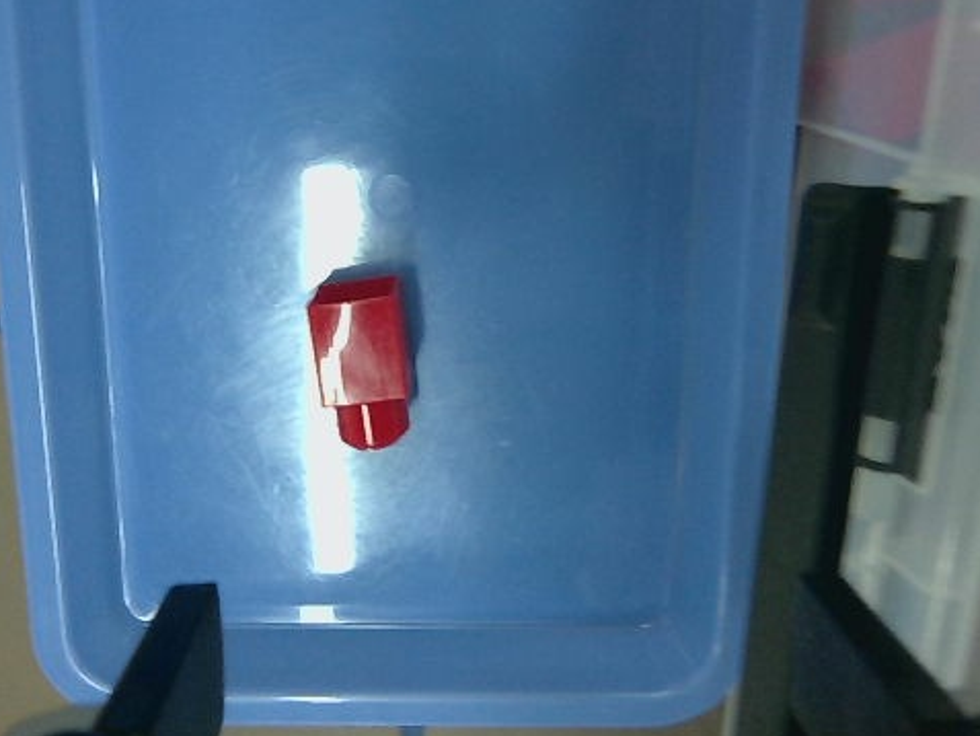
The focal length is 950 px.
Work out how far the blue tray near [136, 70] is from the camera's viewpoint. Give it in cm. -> 33.0
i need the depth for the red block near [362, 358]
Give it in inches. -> 12.6
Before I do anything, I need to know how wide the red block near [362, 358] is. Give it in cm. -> 3.3
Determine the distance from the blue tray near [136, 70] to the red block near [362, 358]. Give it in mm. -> 127
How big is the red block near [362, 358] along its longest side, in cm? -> 6.5
